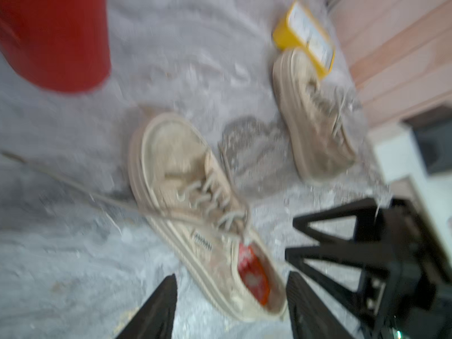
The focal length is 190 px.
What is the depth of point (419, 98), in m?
0.513
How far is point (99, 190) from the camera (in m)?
0.201
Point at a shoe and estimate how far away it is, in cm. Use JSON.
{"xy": [179, 182], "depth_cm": 19.7}
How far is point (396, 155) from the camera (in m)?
0.114
